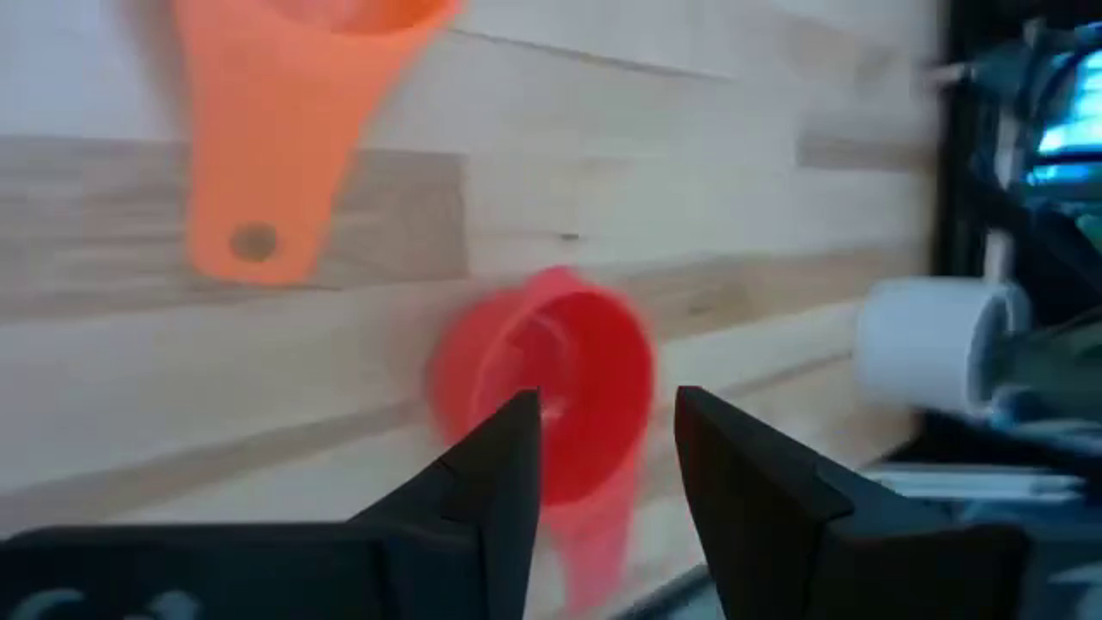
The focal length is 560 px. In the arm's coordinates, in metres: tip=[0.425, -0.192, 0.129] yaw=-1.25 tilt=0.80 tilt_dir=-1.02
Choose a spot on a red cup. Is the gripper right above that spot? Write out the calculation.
Red cup: pixel (543, 371)
Spot straight below the gripper: (346, 328)
Offset right in the image: about 0.063 m
Offset up in the image: about -0.022 m
Image right, in the arm's axes = (cos(yaw), sin(yaw)) = (cos(-1.25), sin(-1.25)) = (0.315, -0.949)
Image up, in the arm's axes = (-sin(yaw), cos(yaw)) = (0.949, 0.315)
Move = offset right * image right + offset up * image up = 0.063 * (0.315, -0.949) + (-0.022) * (0.949, 0.315) = (-0.001, -0.067) m
New position = tip + move = (0.425, -0.192) + (-0.001, -0.067) = (0.424, -0.259) m
Distance to move = sqrt((-0.001)^2 + (-0.067)^2) = 0.067 m
Lined up (within 0.02 m)? 0.067 >= 0.02, so no
